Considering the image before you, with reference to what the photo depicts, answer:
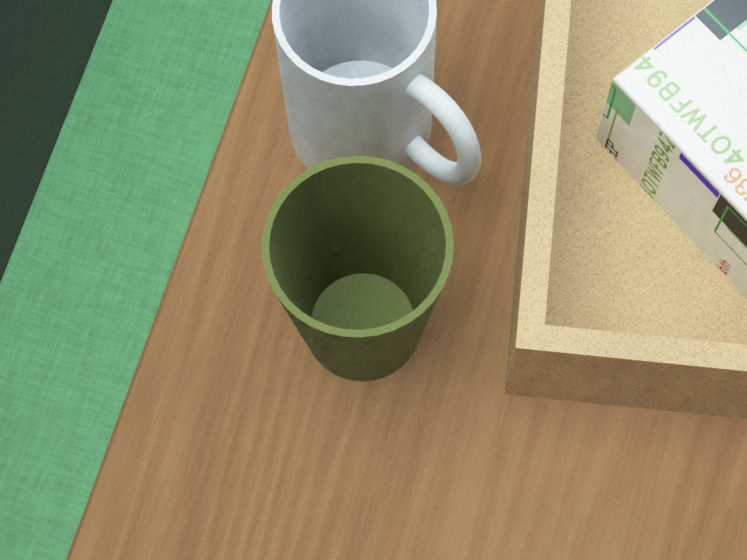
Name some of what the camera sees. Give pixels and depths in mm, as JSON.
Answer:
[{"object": "mug", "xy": [371, 102], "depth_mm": 686}]

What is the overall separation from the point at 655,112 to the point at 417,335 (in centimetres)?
13.7

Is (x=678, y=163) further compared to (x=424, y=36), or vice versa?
(x=678, y=163)

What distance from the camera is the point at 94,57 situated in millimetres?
1582

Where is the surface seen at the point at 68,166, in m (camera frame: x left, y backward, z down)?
(0.278, -1.548, -0.103)

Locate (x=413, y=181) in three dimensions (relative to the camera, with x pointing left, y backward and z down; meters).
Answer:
(-0.016, -0.661, -0.038)

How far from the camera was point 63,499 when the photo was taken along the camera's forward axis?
1453 millimetres

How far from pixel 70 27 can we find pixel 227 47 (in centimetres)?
15.5

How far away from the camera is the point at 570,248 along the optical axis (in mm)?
763

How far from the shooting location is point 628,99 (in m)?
0.718

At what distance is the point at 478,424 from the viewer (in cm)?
74.2

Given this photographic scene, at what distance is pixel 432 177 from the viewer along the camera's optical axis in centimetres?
77.8

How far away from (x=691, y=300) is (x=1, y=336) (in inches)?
34.68

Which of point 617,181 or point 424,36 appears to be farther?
point 617,181

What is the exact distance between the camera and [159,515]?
2.398 ft

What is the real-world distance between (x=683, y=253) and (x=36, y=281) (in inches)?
34.34

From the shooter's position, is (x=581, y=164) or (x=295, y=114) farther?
(x=581, y=164)

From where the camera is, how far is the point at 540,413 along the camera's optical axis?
743 mm
